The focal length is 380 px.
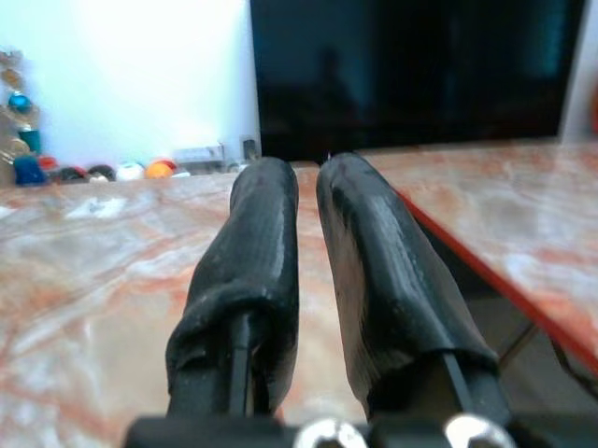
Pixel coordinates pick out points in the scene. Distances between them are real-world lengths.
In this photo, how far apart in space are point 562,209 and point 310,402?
0.53 metres

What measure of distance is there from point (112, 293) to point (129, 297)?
2.5 cm

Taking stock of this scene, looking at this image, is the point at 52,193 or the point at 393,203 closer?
the point at 393,203

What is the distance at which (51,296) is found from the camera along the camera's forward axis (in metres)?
0.42

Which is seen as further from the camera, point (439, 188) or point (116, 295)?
point (439, 188)

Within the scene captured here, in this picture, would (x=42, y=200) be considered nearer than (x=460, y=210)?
No

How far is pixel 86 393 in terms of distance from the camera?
287mm

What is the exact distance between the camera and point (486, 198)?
0.63m

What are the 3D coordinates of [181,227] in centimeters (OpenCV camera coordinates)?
(-18.2, 1.5, 59.5)

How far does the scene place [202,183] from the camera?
0.84 meters

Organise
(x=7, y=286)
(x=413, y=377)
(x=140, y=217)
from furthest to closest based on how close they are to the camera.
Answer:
(x=140, y=217), (x=7, y=286), (x=413, y=377)

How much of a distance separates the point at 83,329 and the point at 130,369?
90 mm

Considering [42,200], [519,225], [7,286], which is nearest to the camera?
[7,286]

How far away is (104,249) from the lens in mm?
531

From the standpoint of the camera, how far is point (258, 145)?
4.585 feet

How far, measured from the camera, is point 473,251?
1.505 feet

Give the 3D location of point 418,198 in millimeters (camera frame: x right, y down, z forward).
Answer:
(214, -34, 646)

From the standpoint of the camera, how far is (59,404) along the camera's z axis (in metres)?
0.28

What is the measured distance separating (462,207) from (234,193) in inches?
23.14

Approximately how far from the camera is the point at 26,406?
0.28m

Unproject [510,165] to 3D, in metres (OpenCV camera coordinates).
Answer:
(0.498, -0.120, 0.850)

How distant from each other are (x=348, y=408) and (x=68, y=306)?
1.039 ft

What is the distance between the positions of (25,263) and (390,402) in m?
0.57
